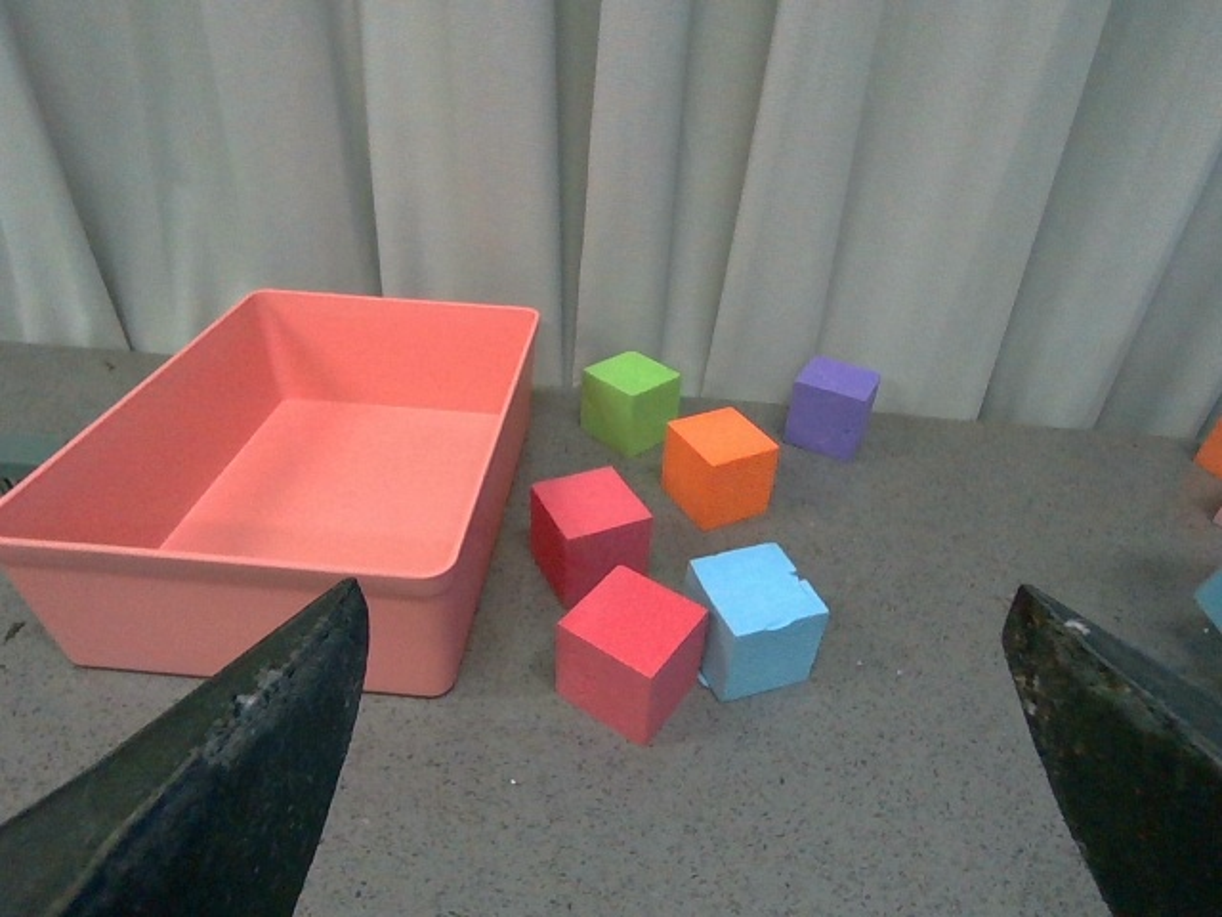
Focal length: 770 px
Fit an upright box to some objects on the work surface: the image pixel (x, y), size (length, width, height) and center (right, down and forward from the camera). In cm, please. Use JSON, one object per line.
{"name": "red cube", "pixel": [631, 652], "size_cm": [6.2, 5.9, 5.9], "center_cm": [1.2, 11.1, 41.3]}

